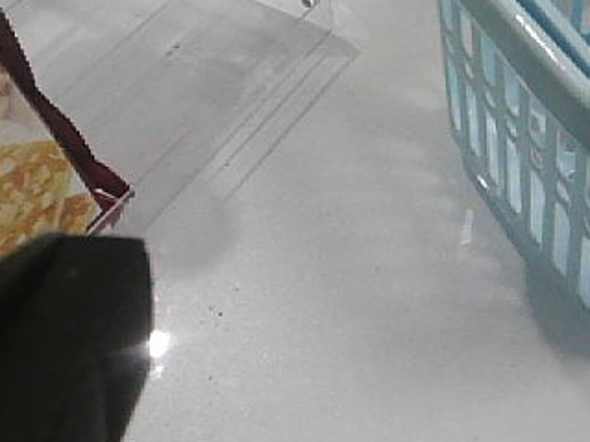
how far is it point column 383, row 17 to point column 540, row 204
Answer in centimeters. 21.1 cm
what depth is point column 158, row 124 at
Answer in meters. 0.521 m
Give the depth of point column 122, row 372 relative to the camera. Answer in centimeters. 10.6 cm
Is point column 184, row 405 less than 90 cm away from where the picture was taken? Yep
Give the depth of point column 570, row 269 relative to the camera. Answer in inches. 15.3 in
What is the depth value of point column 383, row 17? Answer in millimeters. 554 mm
